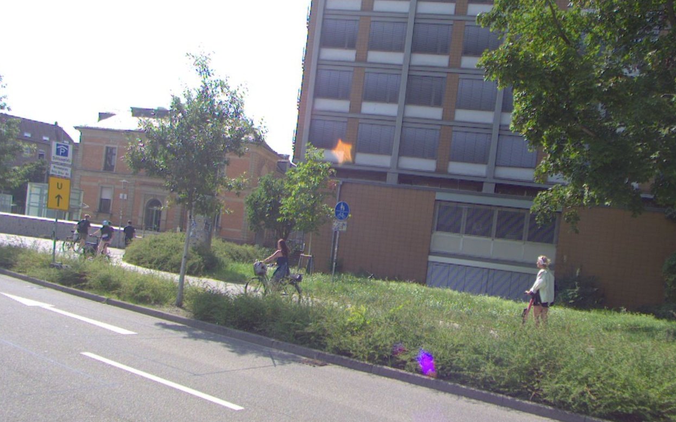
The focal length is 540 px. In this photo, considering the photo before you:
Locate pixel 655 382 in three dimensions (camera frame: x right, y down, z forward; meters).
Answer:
(3.83, 1.99, 6.14)

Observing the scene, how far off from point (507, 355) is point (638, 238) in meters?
19.4

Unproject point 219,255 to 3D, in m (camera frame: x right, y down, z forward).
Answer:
(-4.85, 1.78, 22.26)

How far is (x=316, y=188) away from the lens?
2201cm

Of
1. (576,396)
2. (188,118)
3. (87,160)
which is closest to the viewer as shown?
(576,396)

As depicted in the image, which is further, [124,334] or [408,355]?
[124,334]

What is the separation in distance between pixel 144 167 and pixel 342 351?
6215 millimetres

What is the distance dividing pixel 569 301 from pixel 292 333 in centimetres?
1679

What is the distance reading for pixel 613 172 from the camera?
1221 centimetres

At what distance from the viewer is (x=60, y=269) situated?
15.5 m

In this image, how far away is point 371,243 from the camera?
26475 millimetres

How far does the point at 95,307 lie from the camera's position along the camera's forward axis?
11225 millimetres

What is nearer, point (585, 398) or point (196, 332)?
point (585, 398)

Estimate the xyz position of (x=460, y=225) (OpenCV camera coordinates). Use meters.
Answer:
(5.90, 0.69, 25.54)

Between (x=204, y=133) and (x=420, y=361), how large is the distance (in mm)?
6502

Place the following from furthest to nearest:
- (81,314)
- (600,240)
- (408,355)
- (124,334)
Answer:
(600,240)
(81,314)
(124,334)
(408,355)

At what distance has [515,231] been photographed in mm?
24869

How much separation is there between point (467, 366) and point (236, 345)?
3.75 m

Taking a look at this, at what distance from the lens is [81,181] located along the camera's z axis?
58.4 m

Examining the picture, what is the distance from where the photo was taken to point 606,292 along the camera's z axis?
2322cm

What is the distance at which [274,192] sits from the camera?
34969 millimetres

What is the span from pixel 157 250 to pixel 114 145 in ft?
132

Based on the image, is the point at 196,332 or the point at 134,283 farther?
the point at 134,283
